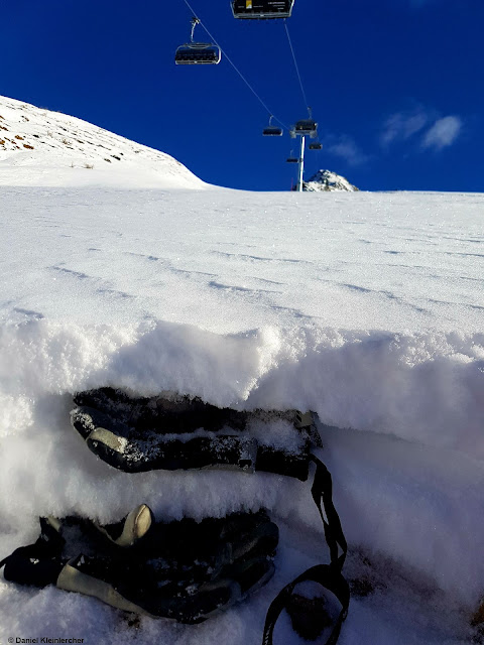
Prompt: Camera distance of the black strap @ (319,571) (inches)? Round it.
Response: 17in.

